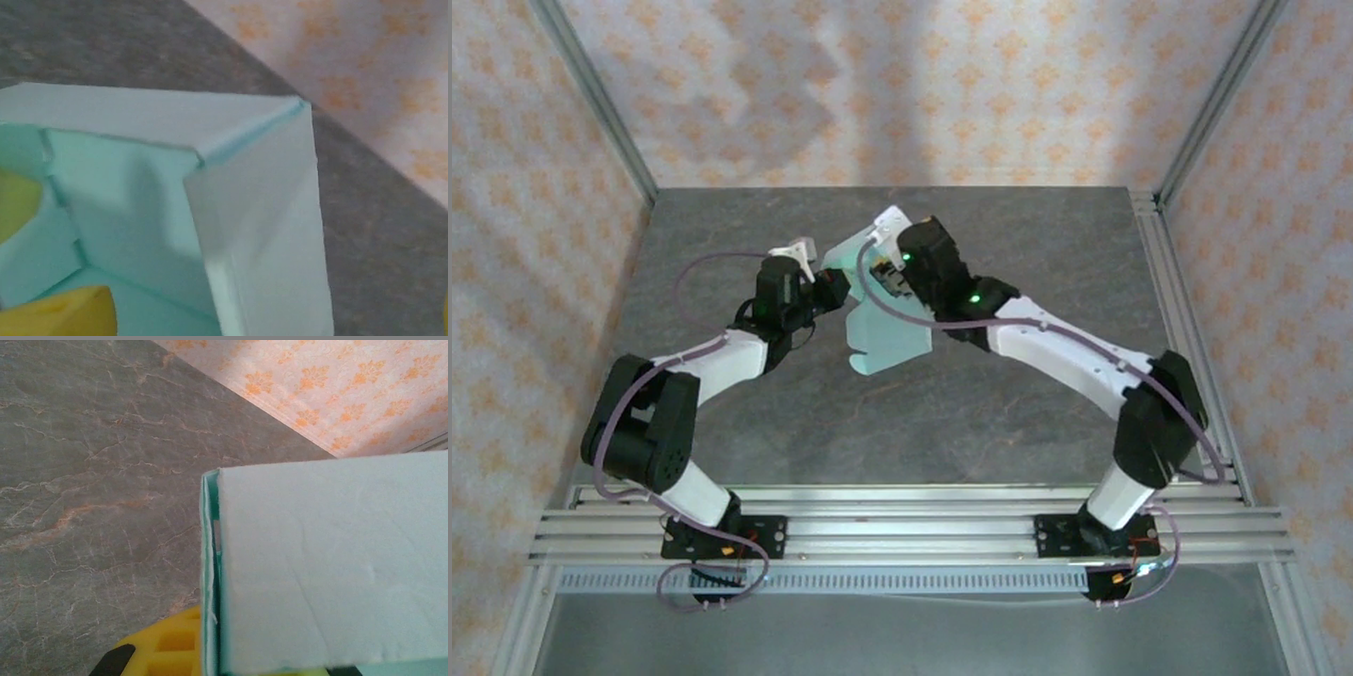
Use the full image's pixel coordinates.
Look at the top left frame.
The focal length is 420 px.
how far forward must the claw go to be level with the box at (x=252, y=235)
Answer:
0.007 m.
